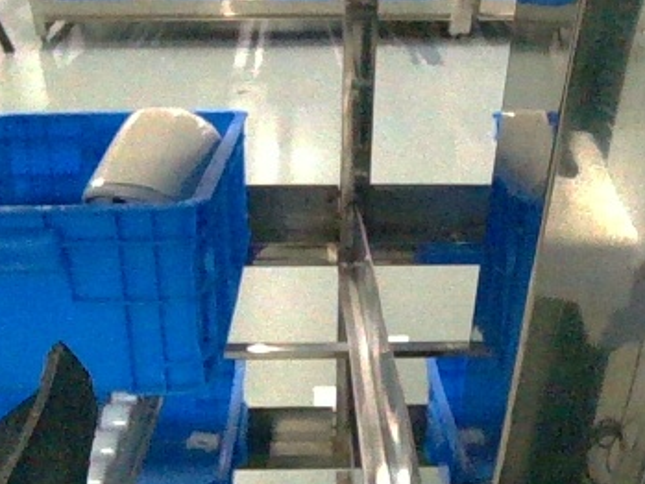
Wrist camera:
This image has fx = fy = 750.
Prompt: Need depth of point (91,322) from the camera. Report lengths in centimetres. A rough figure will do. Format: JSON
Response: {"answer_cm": 59}

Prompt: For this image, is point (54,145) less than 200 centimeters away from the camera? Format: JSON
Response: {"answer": true}

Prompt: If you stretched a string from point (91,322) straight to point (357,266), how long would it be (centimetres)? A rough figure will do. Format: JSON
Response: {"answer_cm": 34}

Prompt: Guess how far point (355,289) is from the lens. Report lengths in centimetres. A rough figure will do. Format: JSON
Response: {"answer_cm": 82}

